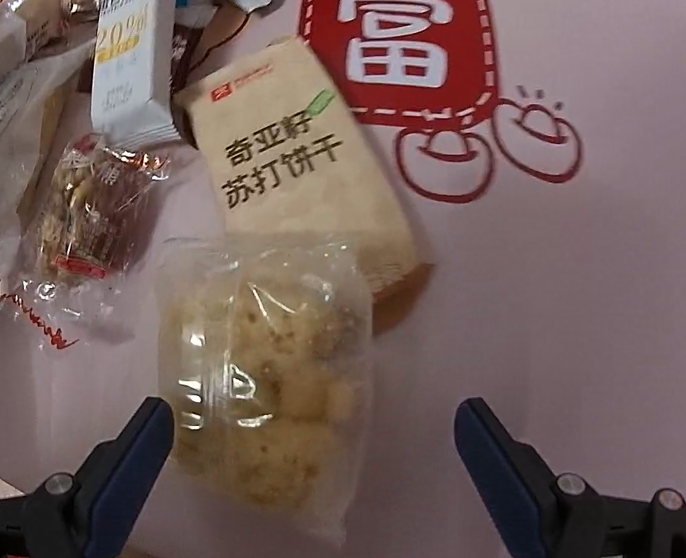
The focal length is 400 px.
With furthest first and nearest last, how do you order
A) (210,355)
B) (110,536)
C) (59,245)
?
1. (59,245)
2. (210,355)
3. (110,536)

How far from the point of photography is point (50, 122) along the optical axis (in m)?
0.153

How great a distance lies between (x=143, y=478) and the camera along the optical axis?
0.082 m

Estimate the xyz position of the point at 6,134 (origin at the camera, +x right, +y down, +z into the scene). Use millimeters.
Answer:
(-164, -74, 133)

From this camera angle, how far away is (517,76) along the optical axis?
15.0cm

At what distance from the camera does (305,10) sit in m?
0.164

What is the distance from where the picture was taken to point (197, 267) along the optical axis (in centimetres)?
11.1

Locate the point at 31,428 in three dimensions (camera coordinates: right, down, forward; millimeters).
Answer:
(-151, 72, 138)

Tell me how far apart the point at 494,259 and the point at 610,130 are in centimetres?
9.3

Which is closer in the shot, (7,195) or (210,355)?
(210,355)

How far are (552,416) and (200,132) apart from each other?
0.567 ft

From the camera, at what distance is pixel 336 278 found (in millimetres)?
104

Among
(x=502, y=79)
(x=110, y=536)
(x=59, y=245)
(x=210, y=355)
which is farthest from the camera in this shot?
(x=502, y=79)

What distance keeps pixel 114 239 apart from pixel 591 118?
210mm

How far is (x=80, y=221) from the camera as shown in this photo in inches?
4.89

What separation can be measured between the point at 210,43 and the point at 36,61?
10.4 cm

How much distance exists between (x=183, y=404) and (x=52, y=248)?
3.32 inches

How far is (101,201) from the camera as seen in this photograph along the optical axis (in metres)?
0.128

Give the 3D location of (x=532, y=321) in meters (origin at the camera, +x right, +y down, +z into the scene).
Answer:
(0.070, 0.015, 0.132)

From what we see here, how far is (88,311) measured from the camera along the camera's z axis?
5.48 inches

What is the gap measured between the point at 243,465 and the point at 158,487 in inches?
2.55

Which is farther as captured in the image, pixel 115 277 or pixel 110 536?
pixel 115 277

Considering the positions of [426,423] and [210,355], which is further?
[426,423]
